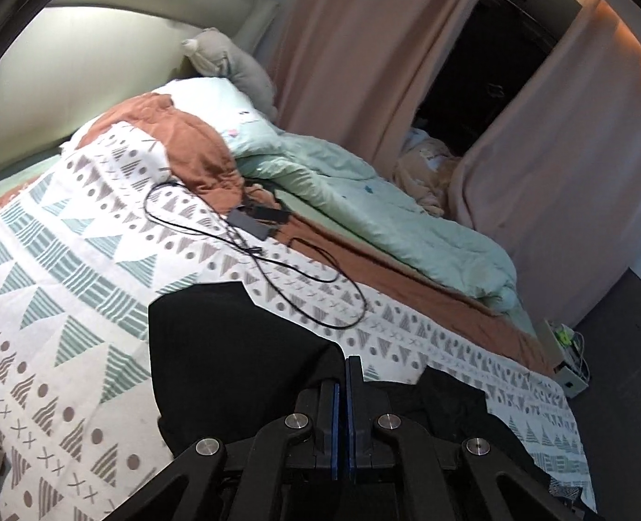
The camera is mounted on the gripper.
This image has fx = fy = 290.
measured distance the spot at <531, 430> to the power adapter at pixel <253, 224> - 81.9 cm
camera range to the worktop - not visible
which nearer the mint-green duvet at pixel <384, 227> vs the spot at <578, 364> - the mint-green duvet at pixel <384, 227>
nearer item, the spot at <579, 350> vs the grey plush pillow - the grey plush pillow
